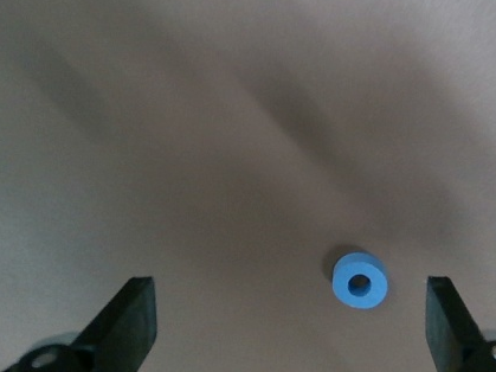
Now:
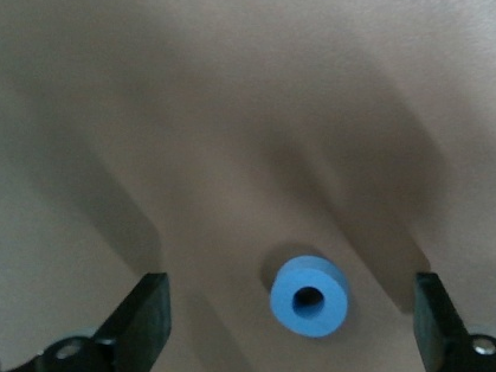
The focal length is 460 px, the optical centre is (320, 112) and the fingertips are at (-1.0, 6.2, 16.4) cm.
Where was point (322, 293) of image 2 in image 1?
[369, 278]
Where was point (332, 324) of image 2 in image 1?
[377, 298]
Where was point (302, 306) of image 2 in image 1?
[355, 288]
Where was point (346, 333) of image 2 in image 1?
[389, 303]
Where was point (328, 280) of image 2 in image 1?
[372, 268]
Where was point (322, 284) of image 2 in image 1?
[368, 272]
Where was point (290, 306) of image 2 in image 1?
[347, 288]
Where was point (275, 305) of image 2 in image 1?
[335, 289]
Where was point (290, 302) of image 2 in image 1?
[346, 286]
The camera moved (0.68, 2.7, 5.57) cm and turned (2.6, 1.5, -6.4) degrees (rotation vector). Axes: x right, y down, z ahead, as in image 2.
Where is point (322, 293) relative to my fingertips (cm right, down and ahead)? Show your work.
Match in image 1: (369, 278)
Lens distortion: small
Corrected for the turn = (369, 278) rotated by (-2.6, -1.5, 6.4) degrees = (337, 305)
Disparity in x = 337 - 322 = 15 px
Pixels from centre = 337 - 320 = 17 px
Depth = (focal length * move right - pixels from centre * move ahead) / disparity = (460 * 0.68 - 17 * 5.57) / 15 = (312.8 - 94.69) / 15 = 218.11 / 15 = 14.5 cm
Right of the camera = (x - centre x) * depth / focal length = (322 - 320) * 14.5 / 460 = 0.1 cm
Down from the camera = (y - centre y) * depth / focal length = (293 - 112) * 14.5 / 460 = 5.7 cm
From the fingertips = (right, down, depth) - fingertips = (0.1, 5.7, 14.5) - (-1.0, 6.2, 16.4) = (1.1, -0.5, -1.9) cm
Would closing now pinch that exact spot? yes
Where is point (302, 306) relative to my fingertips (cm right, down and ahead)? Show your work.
Match in image 1: (355, 288)
Lens distortion: small
Corrected for the turn = (355, 288) rotated by (-2.6, -1.5, 6.4) degrees = (322, 314)
Disparity in x = 322 - 302 = 20 px
Pixels from centre = 322 - 320 = 2 px
Depth = (focal length * move right - pixels from centre * move ahead) / disparity = (460 * 0.68 - 2 * 5.57) / 20 = (312.8 - 11.14) / 20 = 301.66 / 20 = 15.1 cm
Right of the camera = (x - centre x) * depth / focal length = (302 - 320) * 15.1 / 460 = -0.6 cm
Down from the camera = (y - centre y) * depth / focal length = (306 - 112) * 15.1 / 460 = 6.4 cm
From the fingertips = (right, down, depth) - fingertips = (-0.6, 6.4, 15.1) - (-1.0, 6.2, 16.4) = (0.4, 0.2, -1.3) cm
Would closing now pinch that exact spot? yes
